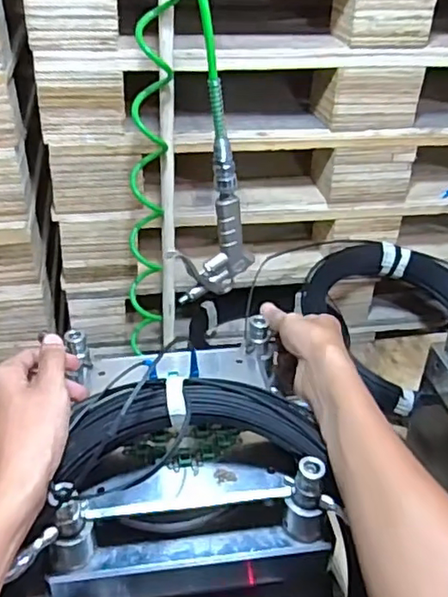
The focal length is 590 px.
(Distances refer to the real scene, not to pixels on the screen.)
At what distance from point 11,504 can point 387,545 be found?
0.224m

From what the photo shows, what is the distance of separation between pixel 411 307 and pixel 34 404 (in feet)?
2.996

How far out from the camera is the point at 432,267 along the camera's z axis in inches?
40.62

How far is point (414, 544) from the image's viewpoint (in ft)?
1.097

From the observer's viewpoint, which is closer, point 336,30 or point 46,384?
point 46,384

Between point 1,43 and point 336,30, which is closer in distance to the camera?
point 1,43

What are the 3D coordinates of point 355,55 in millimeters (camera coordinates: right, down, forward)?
(191, -353, 852)

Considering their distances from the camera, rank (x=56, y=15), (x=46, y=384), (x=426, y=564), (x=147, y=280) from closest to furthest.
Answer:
(x=426, y=564)
(x=46, y=384)
(x=56, y=15)
(x=147, y=280)

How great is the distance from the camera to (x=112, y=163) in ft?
2.905

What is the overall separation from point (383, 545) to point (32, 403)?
24.8cm

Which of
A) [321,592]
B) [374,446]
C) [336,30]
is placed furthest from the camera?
[336,30]

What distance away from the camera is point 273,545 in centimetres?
45.2

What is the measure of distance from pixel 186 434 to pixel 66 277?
22.08 inches

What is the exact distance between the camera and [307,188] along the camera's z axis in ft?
3.383

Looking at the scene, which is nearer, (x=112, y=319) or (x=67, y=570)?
(x=67, y=570)

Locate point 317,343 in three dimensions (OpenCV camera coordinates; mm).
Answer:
(78, 37, 497)

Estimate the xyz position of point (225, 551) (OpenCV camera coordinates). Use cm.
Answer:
(0.1, 18.8, 44.6)

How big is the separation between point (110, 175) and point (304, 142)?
30.6 centimetres

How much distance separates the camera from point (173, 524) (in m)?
0.454

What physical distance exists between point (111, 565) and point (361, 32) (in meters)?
0.752

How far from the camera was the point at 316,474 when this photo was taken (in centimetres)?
42.8

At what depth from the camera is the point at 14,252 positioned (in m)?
0.943

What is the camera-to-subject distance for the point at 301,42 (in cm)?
87.3
